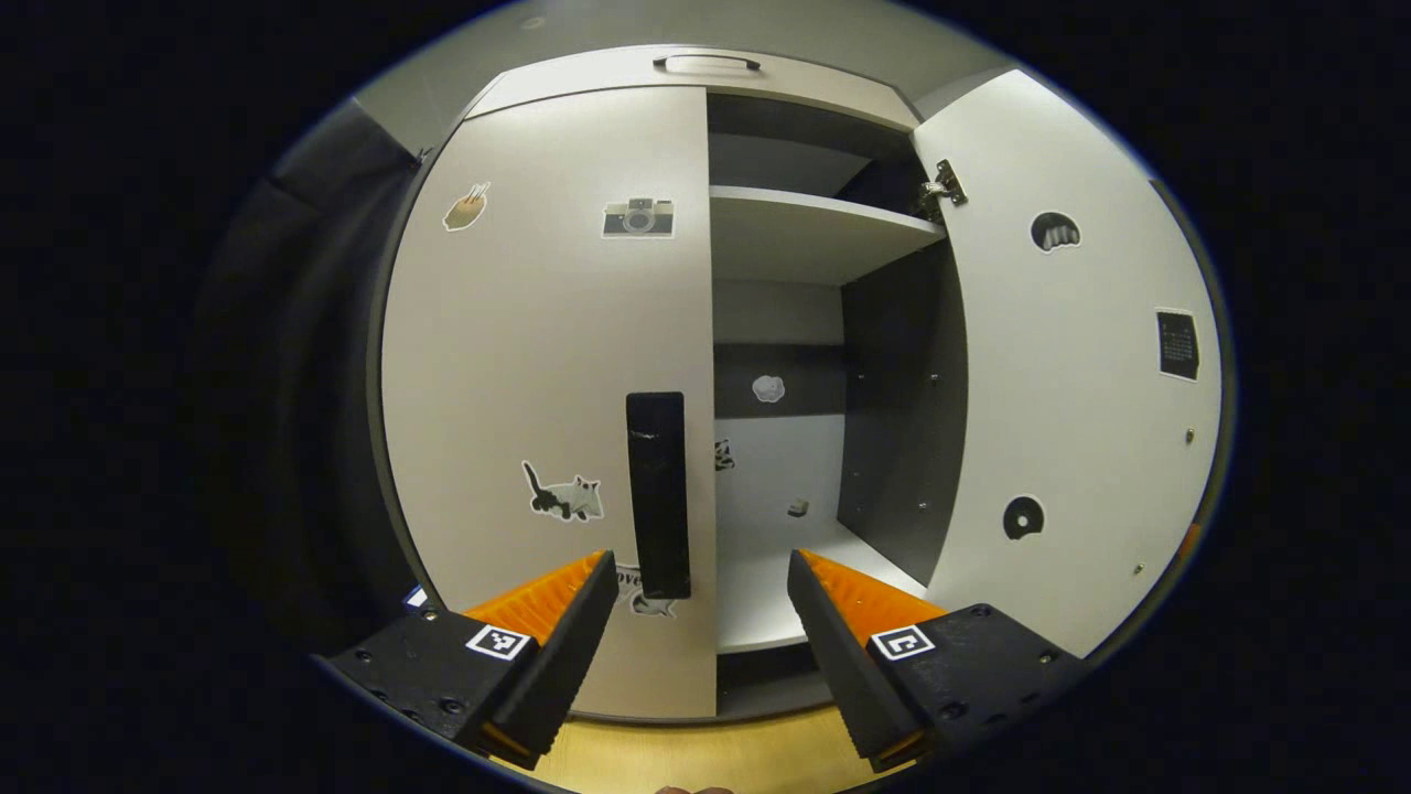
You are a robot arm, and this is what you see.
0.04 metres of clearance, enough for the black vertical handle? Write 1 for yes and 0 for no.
1
